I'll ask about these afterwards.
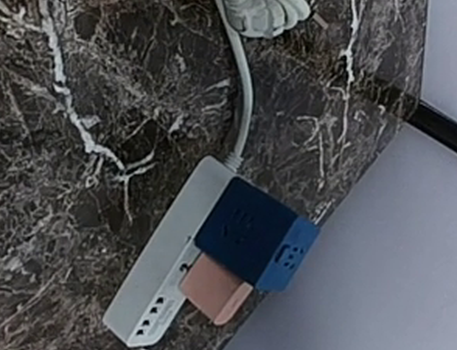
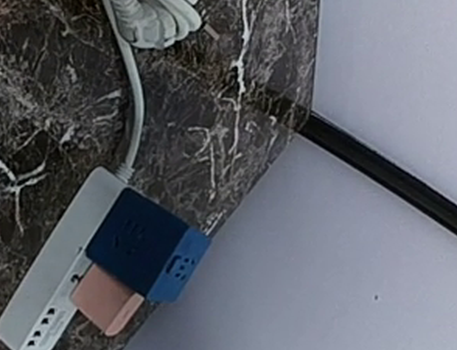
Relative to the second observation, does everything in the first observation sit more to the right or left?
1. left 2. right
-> 2.
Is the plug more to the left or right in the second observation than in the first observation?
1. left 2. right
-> 1.
